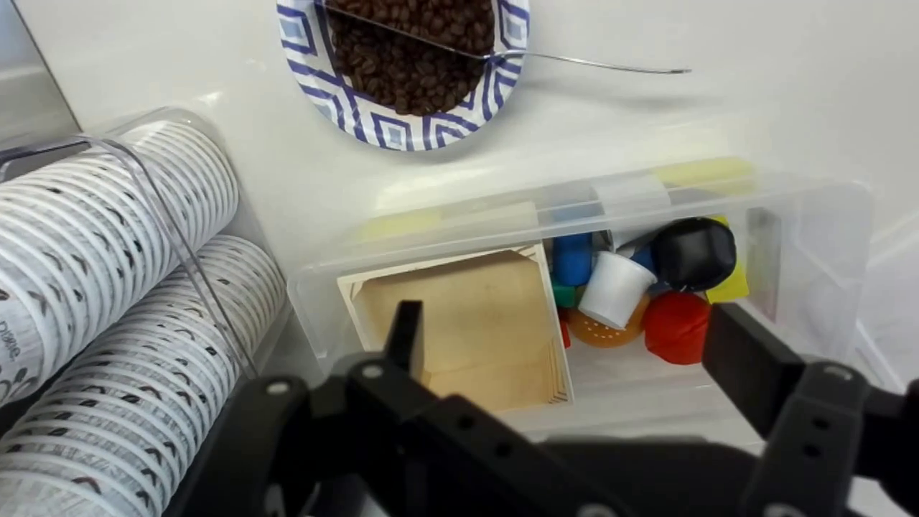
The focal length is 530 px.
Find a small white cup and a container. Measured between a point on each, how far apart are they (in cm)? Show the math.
Small white cup: pixel (620, 282), depth ≈ 38.1 cm
Container: pixel (799, 216), depth ≈ 34.5 cm
Gap in the image plane ≈ 11.5 cm
Depth gap = 38.1 − 34.5 = 3.6 cm
Total distance = √(gap in the image plane² + depth gap²) = √(11.5² + 3.6²) = 12.1 cm
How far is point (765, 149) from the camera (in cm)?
37.6
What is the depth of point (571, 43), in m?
0.35
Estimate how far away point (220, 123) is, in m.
0.38
